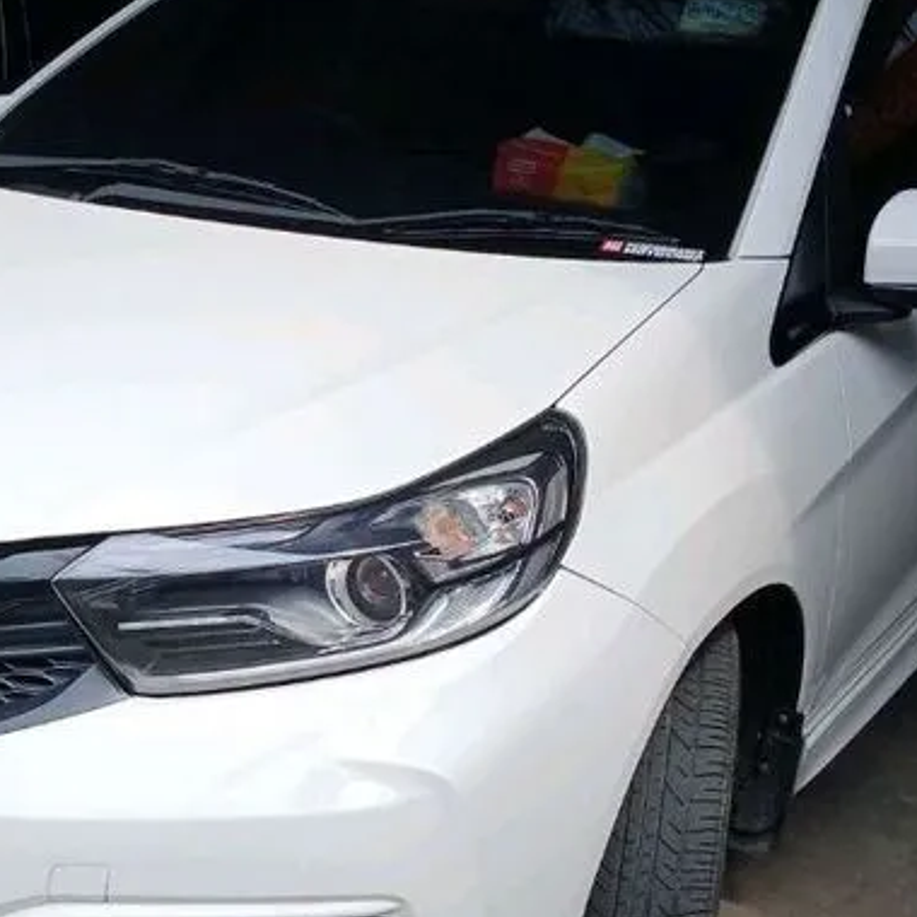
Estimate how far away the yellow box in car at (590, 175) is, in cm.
271.4
